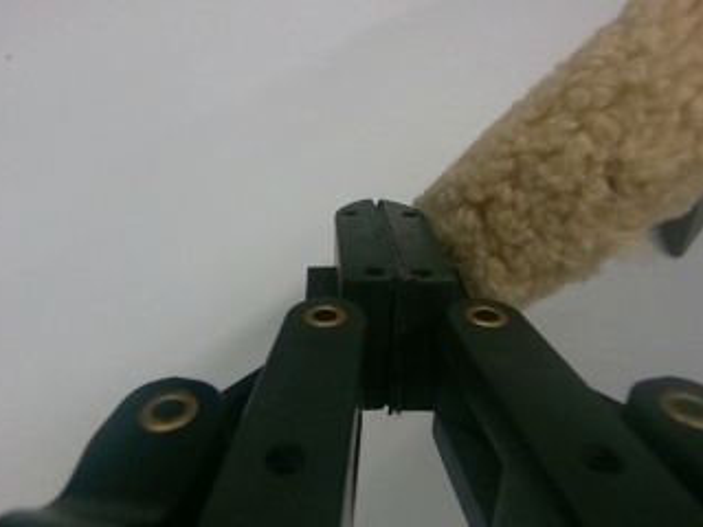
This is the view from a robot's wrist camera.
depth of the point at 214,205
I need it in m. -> 0.207
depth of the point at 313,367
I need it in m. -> 0.067
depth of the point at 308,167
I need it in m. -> 0.221
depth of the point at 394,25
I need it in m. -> 0.291
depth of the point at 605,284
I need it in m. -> 0.191
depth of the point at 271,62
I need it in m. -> 0.266
